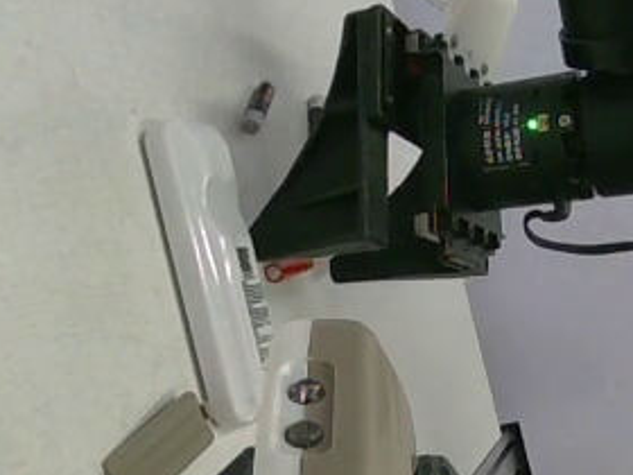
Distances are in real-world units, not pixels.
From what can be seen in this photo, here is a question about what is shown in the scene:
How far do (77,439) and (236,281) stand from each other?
104mm

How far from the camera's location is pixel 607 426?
2.598 ft

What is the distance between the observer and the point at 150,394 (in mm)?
339

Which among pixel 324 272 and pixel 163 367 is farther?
pixel 324 272

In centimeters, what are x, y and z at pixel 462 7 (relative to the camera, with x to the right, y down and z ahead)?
(6.7, -10.3, 42.0)

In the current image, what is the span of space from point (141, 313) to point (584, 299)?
0.54 meters

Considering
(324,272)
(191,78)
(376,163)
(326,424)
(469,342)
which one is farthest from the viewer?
(469,342)

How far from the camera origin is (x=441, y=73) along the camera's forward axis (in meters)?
0.40

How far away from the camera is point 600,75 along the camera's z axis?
0.37 m

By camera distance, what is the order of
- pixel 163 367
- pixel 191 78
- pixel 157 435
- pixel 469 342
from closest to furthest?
1. pixel 157 435
2. pixel 163 367
3. pixel 191 78
4. pixel 469 342

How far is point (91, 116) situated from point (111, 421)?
119mm

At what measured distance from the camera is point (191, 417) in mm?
349

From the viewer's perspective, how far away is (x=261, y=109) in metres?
0.48

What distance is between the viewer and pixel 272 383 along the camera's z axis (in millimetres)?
121

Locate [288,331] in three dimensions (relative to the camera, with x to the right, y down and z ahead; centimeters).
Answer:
(-0.4, 1.4, 13.0)

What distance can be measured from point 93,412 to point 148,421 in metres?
0.03

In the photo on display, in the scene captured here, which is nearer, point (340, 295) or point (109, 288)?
point (109, 288)

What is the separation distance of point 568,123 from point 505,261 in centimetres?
45.3

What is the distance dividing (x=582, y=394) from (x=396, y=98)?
1.635 ft

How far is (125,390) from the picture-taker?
1.069 feet

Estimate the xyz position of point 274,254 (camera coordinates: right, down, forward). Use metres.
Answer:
(-0.019, 0.009, 0.417)

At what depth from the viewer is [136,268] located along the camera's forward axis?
1.165ft
